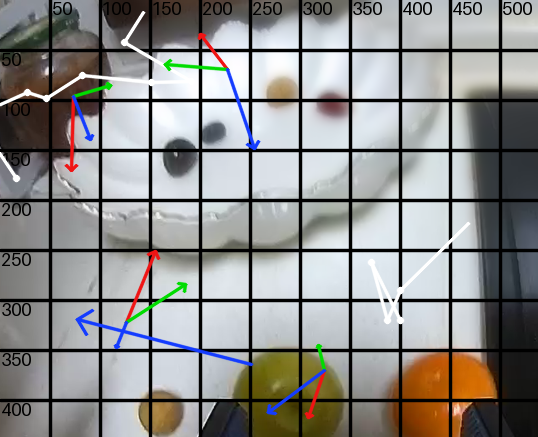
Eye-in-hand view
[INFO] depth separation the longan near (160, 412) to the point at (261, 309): 5 cm.
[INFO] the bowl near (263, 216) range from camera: 26 cm.
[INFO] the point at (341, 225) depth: 32 cm.
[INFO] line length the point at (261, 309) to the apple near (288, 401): 10 cm.
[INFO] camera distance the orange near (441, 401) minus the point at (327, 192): -8 cm.
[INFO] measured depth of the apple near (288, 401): 20 cm.
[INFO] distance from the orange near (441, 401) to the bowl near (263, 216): 13 cm.
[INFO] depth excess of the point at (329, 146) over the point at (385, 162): 11 cm.
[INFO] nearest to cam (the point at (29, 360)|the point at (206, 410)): The point at (206, 410).
